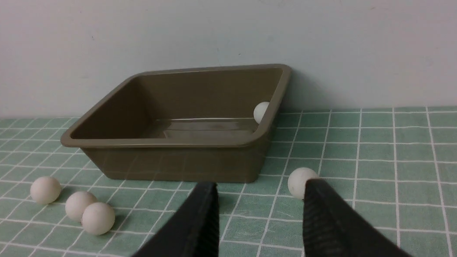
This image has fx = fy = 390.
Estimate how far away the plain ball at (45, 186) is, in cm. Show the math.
Real size ≈ 3.9 cm
Opposite edges: (45, 176), (45, 204)
Size in pixels = 204 - 176 = 28 px
Distance from the camera = focal length × real size / size in pixels = 390 × 3.9 / 28 = 54.3 cm
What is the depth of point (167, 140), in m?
0.50
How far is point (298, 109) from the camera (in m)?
0.69
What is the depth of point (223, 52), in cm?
66.7
